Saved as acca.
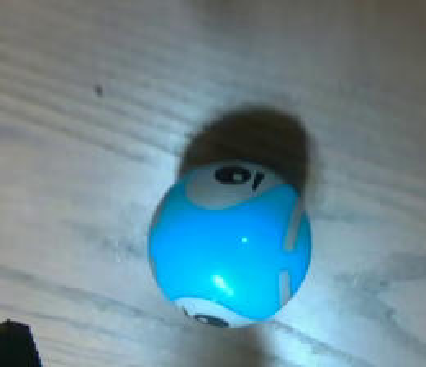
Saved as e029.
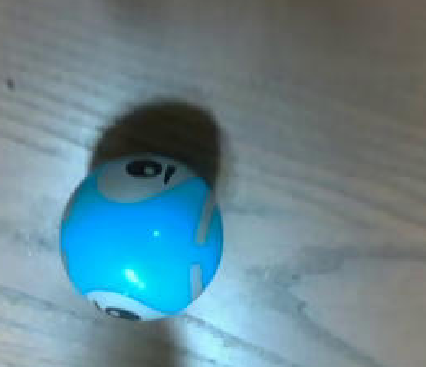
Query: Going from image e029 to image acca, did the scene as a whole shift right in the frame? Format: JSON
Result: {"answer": "yes"}
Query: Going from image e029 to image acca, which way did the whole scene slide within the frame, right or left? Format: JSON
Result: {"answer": "right"}
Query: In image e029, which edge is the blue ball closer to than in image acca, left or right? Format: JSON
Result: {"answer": "left"}
